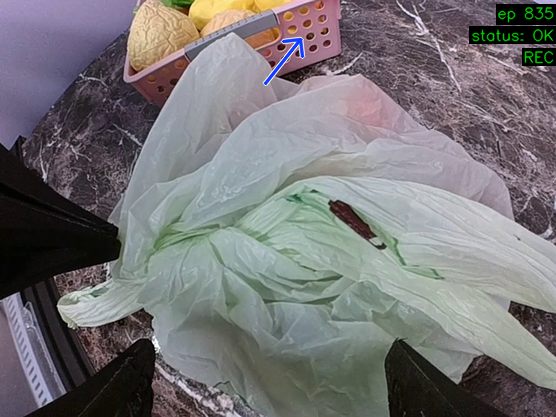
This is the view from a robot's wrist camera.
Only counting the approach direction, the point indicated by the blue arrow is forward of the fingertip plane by 0.23 meters.
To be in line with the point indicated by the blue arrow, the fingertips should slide 0.03 meters right.
